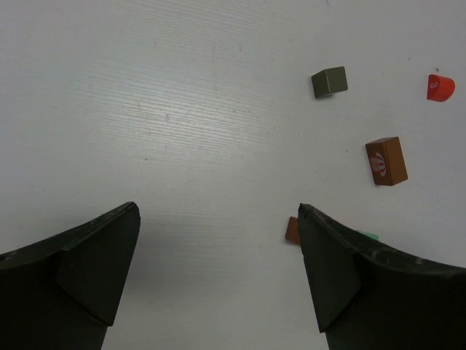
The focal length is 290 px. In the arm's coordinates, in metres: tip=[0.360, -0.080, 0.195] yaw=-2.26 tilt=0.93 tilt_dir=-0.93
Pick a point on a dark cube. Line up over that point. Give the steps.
Dark cube: pixel (329, 82)
Going straight down, the gripper lands at: (174, 194)
Offset right in the image ≈ 0.178 m
Offset up in the image ≈ 0.132 m
Image right, in the arm's axes = (cos(yaw), sin(yaw)) = (cos(-2.26), sin(-2.26)) = (-0.636, -0.772)
Image up, in the arm's axes = (-sin(yaw), cos(yaw)) = (0.772, -0.636)
Move = offset right * image right + offset up * image up = 0.178 * (-0.636, -0.772) + 0.132 * (0.772, -0.636) = (-0.011, -0.221) m
Goal = tip + move = (0.360, -0.080) + (-0.011, -0.221) = (0.349, -0.301) m
Distance to move = sqrt((-0.011)^2 + (-0.221)^2) = 0.221 m
Lined up before moving (within 0.02 m)? 0.221 >= 0.02, so no
